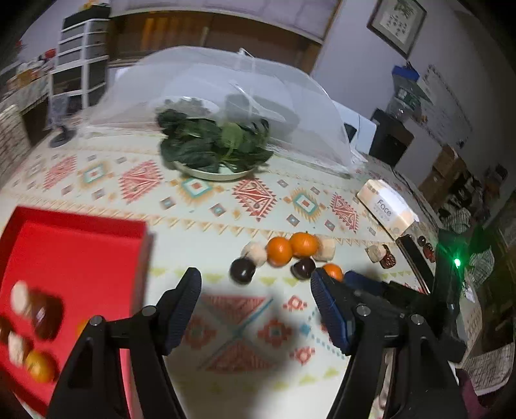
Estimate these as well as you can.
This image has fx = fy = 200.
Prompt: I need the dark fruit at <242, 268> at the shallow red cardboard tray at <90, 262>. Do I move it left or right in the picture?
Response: Left.

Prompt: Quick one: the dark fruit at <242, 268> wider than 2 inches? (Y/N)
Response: N.

